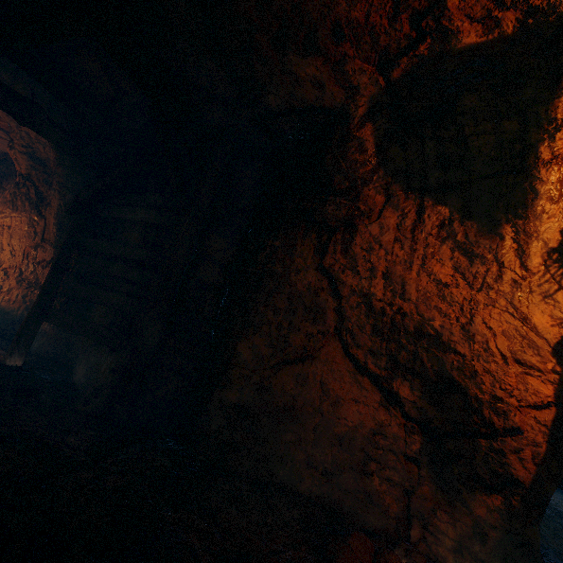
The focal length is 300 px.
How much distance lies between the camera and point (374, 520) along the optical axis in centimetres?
320

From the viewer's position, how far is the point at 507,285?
3.05 meters

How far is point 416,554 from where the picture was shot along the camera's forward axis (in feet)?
9.36

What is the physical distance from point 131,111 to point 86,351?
164 inches

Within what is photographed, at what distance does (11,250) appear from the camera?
6851 mm

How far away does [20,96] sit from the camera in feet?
14.7

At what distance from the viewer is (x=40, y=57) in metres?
4.40

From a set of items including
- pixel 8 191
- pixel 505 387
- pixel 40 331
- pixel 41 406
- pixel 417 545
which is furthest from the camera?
pixel 8 191

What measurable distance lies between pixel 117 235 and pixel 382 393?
5.28 m

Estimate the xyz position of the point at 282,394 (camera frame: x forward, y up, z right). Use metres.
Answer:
(3.60, -1.33, 0.02)

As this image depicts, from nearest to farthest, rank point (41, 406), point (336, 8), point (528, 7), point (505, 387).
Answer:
point (528, 7) → point (336, 8) → point (505, 387) → point (41, 406)

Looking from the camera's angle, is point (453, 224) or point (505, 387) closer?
point (505, 387)

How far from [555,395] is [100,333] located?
5.59 meters

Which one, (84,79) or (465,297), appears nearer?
(465,297)

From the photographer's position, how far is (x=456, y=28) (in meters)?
2.56

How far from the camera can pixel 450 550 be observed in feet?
10.1

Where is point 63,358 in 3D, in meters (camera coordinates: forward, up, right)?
(5.75, -1.45, -4.12)

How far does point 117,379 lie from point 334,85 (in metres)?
4.51

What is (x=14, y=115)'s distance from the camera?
4.53m

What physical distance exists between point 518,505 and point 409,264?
2.46 metres

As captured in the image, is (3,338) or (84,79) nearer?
(84,79)

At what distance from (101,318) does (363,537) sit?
5019 mm

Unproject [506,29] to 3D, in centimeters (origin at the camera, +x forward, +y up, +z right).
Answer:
(243, 204, 183)
